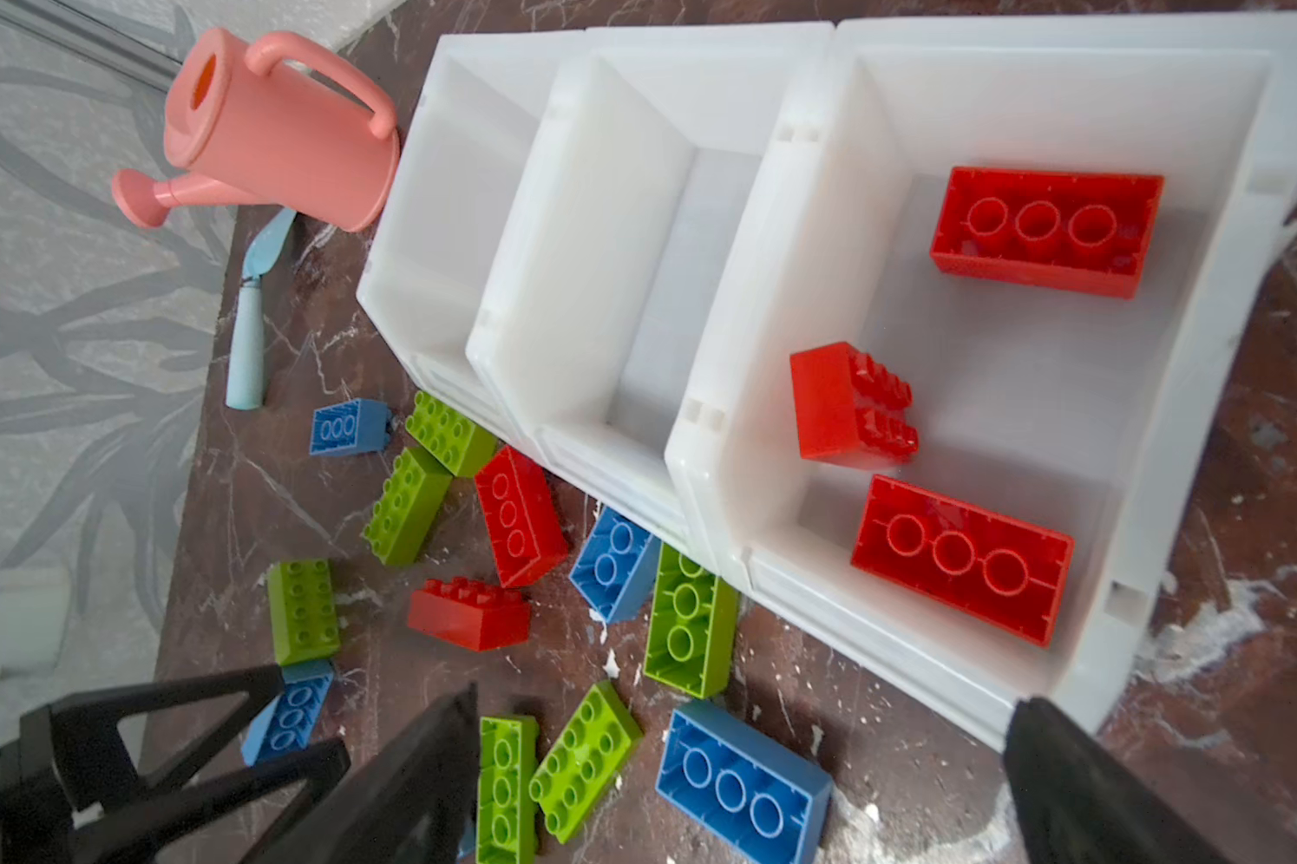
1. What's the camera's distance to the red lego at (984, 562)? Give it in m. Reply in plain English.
Looking through the camera, the red lego at (984, 562) is about 0.19m away.
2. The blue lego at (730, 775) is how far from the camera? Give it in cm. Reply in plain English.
In camera coordinates, the blue lego at (730, 775) has a depth of 23cm.
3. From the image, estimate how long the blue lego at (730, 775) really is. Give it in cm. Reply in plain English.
The length of the blue lego at (730, 775) is about 7cm.
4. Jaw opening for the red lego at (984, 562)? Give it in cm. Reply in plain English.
The red lego at (984, 562) is approximately 3cm in width.
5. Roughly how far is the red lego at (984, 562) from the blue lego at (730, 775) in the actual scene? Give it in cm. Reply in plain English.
The distance from the red lego at (984, 562) to the blue lego at (730, 775) is 13cm.
